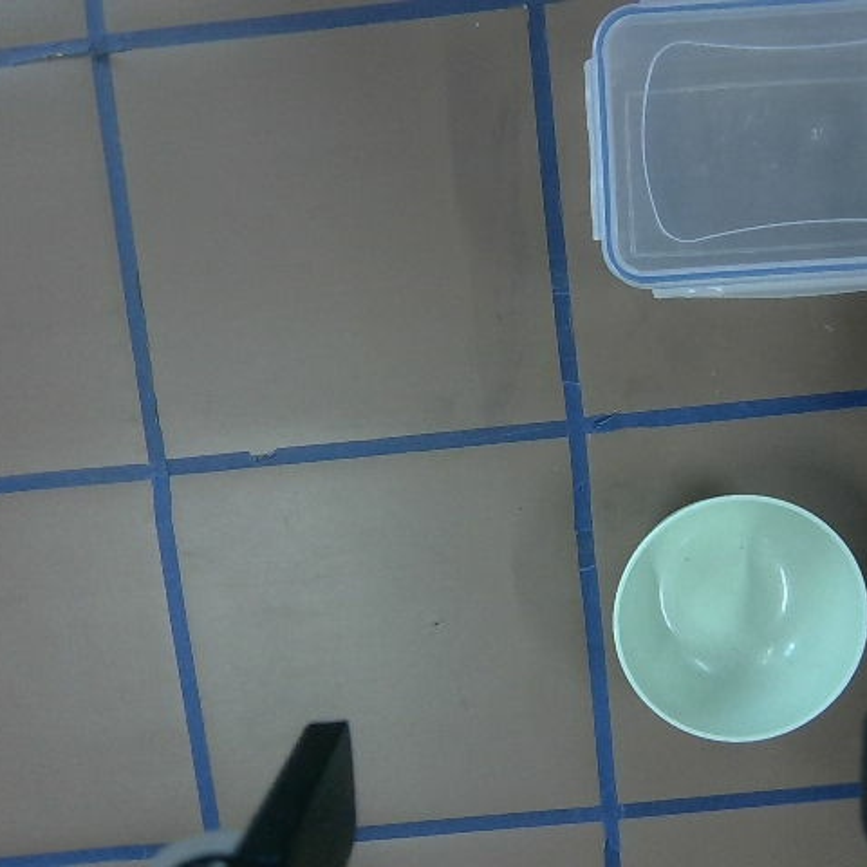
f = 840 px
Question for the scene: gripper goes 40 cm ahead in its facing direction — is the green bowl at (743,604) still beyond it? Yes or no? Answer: no
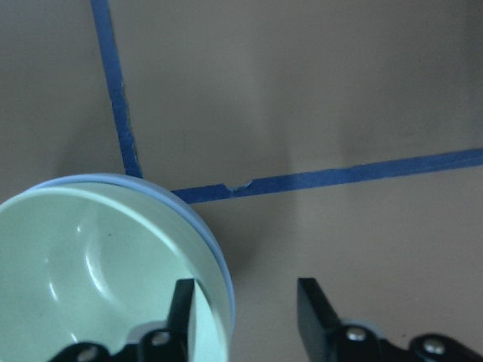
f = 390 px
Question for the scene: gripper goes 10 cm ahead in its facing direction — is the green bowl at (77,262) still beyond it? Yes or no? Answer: no
